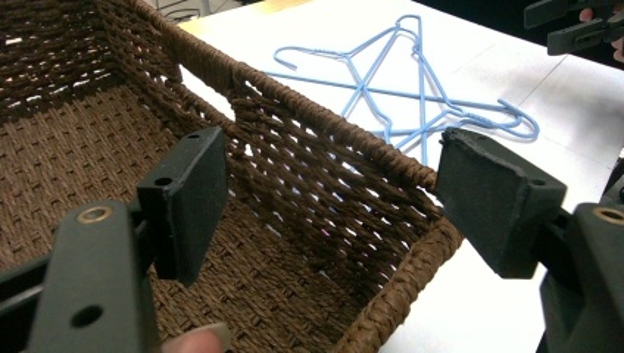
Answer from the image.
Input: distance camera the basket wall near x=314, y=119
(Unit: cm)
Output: 15.7 cm.
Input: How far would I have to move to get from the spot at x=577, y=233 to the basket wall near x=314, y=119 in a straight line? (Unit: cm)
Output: 11.3 cm.
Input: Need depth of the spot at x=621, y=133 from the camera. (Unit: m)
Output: 0.359 m.
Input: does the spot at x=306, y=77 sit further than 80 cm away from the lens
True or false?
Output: False.
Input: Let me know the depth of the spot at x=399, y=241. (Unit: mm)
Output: 151 mm.
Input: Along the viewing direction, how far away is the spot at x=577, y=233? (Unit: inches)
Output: 2.6 in.
